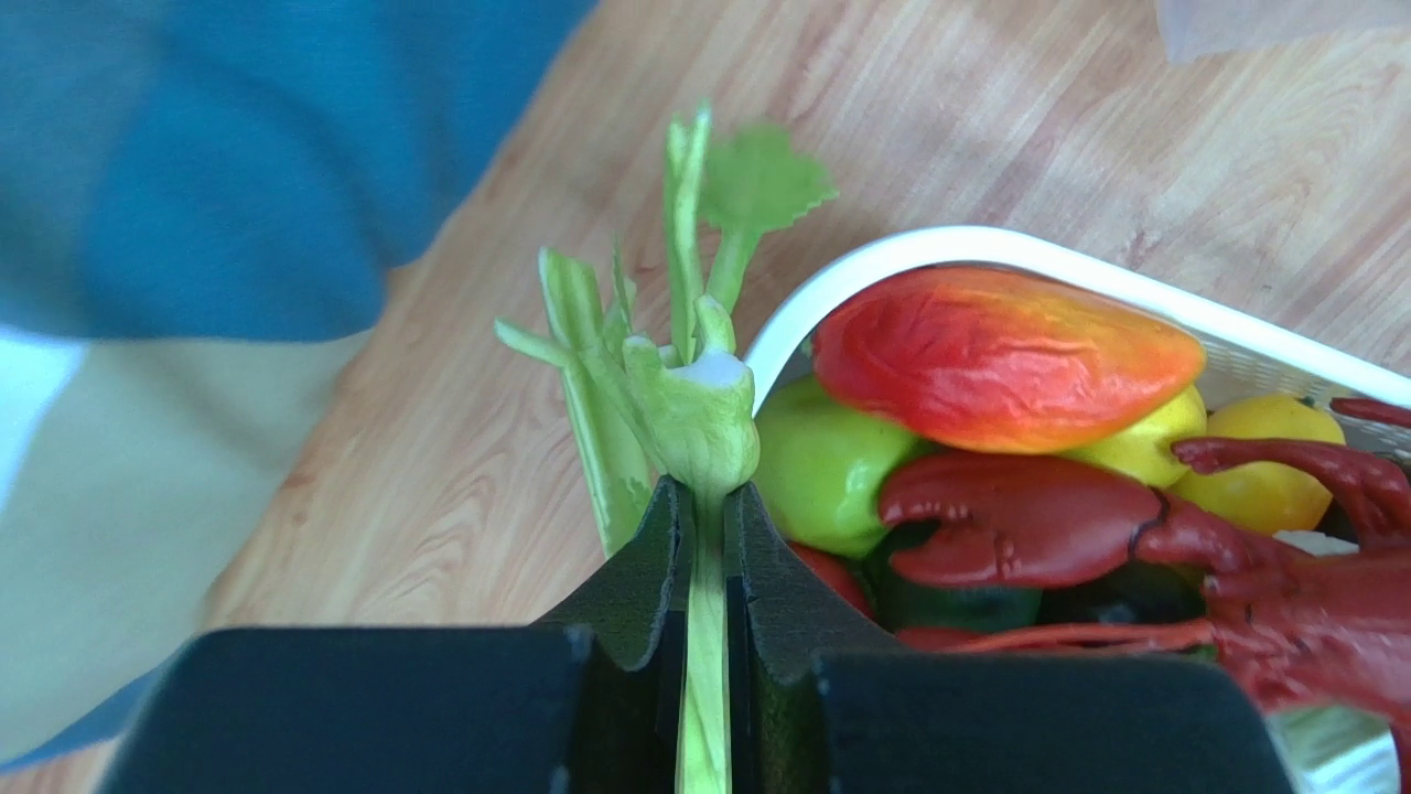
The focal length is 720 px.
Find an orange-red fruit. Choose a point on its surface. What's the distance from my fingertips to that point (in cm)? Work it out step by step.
Where the fingertips would meet: at (711, 495), depth ≈ 14.9 cm
Orange-red fruit: at (1006, 362), depth ≈ 20.9 cm
Ahead = object depth - fingertip depth = 20.9 - 14.9 = 6.0 cm
Right of the fingertips ≈ 8.6 cm
Down from the fingertips ≈ -3.1 cm
Total distance = √(ahead² + right² + down²) = √(6.0² + 8.6² + (-3.1)²) = 10.9 cm
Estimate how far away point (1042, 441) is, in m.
0.222
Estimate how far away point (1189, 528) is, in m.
0.215
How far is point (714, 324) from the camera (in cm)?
14.2
